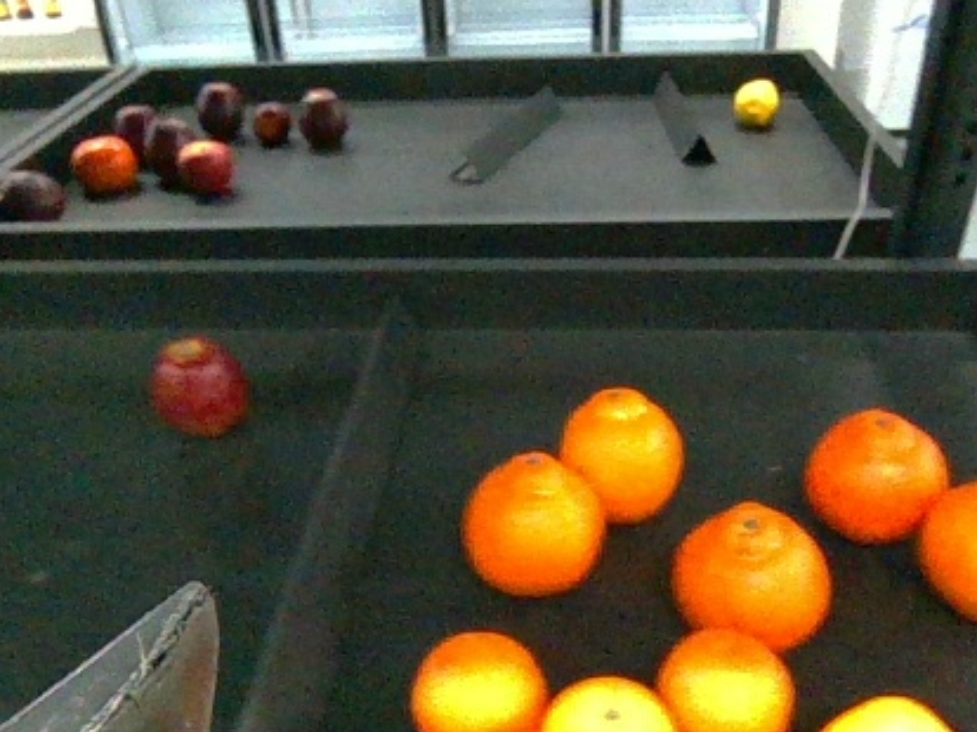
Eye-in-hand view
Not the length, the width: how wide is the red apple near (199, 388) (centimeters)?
approximately 8.1 cm

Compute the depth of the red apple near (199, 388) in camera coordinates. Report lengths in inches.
approximately 31.5 in

